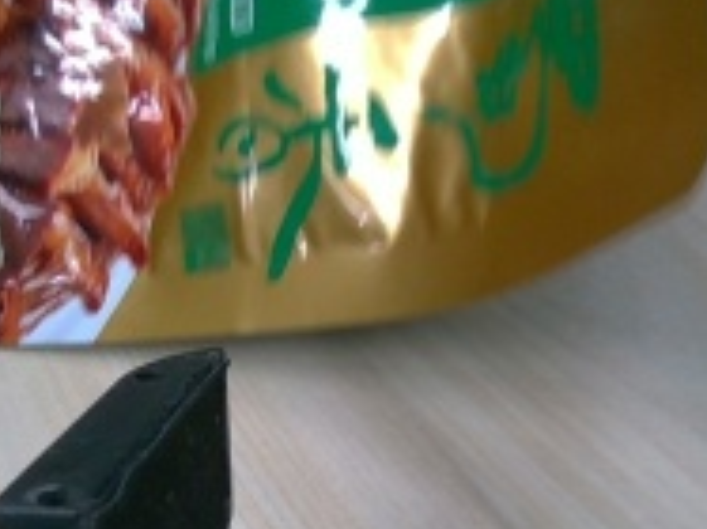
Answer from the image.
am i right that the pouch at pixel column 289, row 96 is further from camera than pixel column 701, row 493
Yes.
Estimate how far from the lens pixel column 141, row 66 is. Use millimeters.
194 mm.
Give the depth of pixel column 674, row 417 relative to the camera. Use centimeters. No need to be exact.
15 cm.
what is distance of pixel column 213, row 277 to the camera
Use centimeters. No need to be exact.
18 cm.
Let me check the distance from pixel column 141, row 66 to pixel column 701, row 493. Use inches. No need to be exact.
6 in.
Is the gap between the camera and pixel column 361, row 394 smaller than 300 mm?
Yes.
